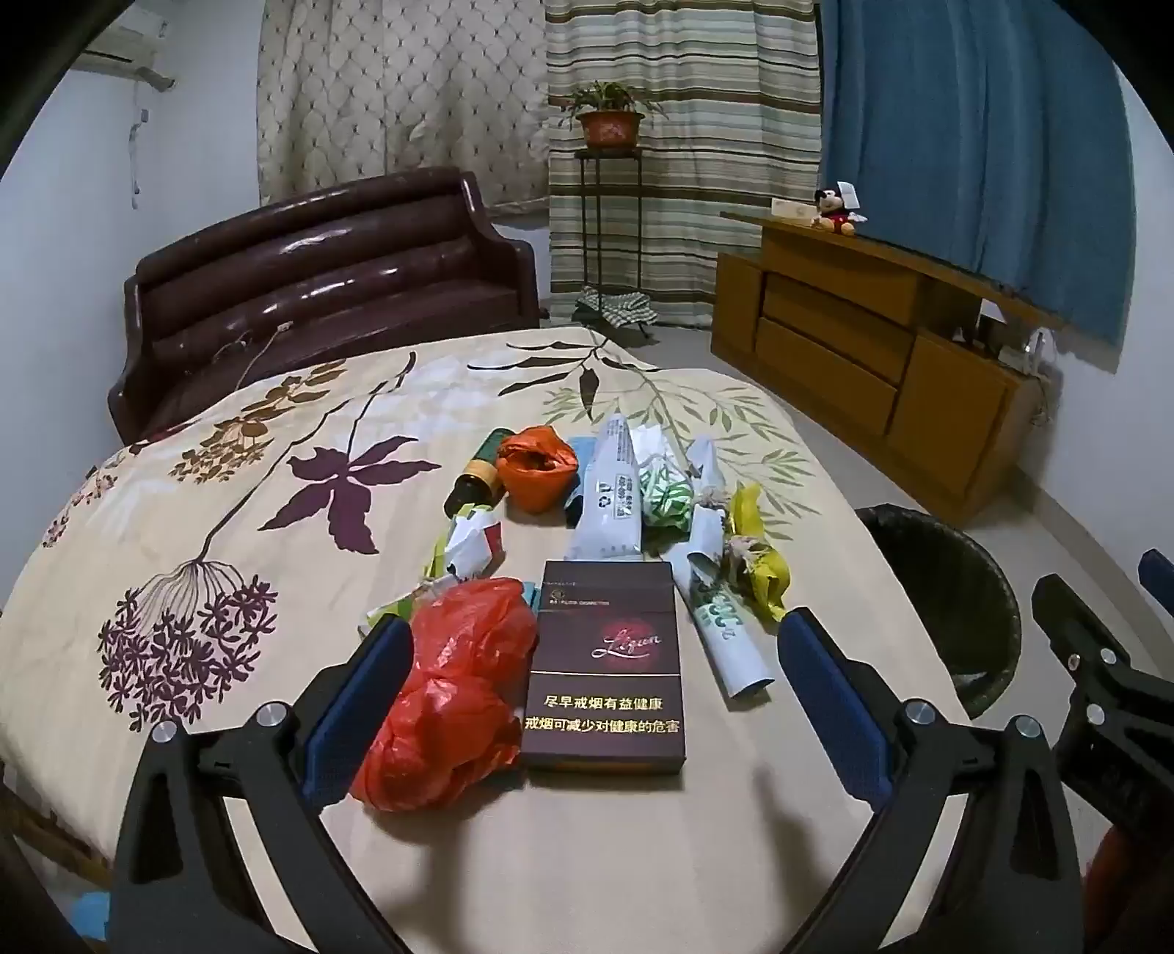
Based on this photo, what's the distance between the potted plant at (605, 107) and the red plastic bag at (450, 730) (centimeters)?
around 213.6 centimeters
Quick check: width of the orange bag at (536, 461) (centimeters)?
around 4.1 centimeters
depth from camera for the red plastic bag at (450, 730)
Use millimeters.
around 116 millimeters
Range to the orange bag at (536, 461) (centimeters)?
around 24.2 centimeters
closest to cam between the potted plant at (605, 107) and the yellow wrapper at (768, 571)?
the yellow wrapper
